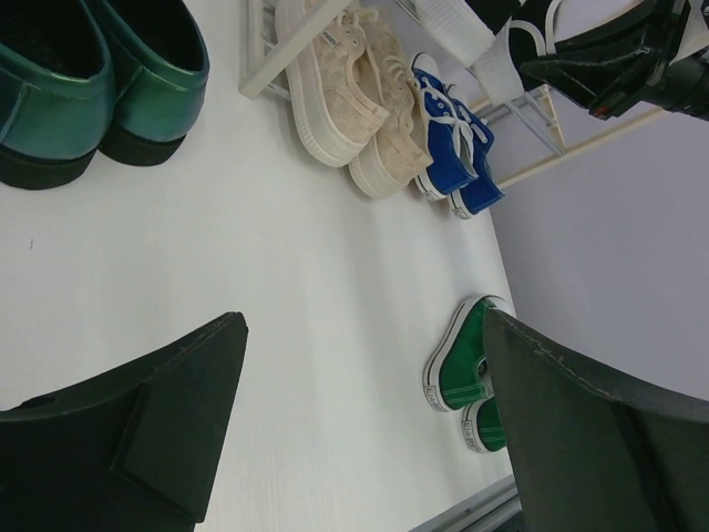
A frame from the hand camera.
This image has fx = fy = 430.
<question>If someone looked at this image through the back of the sheet, on which side of the green dress shoe near <58, 88> would they see the black-and-white sneaker near <466, 27>, right or left?
1. left
2. right</question>
<answer>1</answer>
<question>Suppose the black-and-white sneaker near <466, 27> stays put and the green dress shoe near <58, 88> is blown away from it. Would the green dress shoe near <58, 88> drift to the right in the photo?
1. yes
2. no</question>
<answer>2</answer>
<question>If the camera faces along -z, as in OpenGL, which would have the smaller z coordinate, the black-and-white sneaker near <466, 27> or the green dress shoe near <58, 88>?
1. the black-and-white sneaker
2. the green dress shoe</question>
<answer>1</answer>
